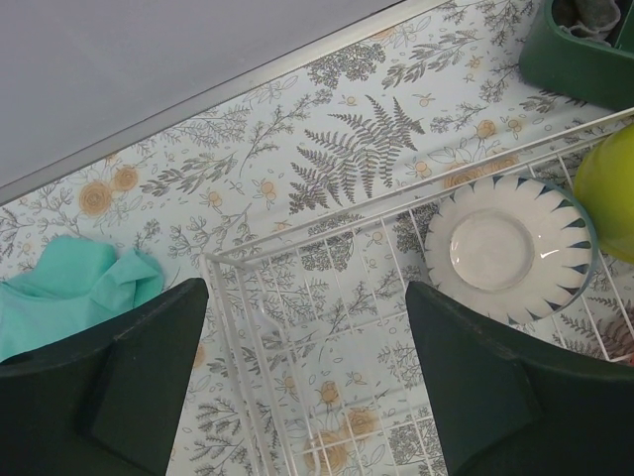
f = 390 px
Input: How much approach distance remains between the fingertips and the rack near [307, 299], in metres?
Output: 0.118 m
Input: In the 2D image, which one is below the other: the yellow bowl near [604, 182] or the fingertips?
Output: the fingertips
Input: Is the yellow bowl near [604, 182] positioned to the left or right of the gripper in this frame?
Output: right
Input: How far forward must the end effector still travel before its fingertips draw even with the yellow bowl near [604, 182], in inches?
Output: 5.0 in
